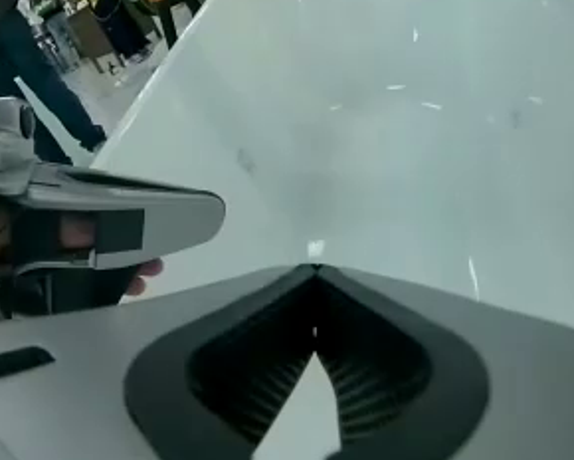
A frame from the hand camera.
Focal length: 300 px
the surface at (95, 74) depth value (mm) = 2588
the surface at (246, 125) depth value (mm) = 589
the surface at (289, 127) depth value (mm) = 754
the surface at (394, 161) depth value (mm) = 682
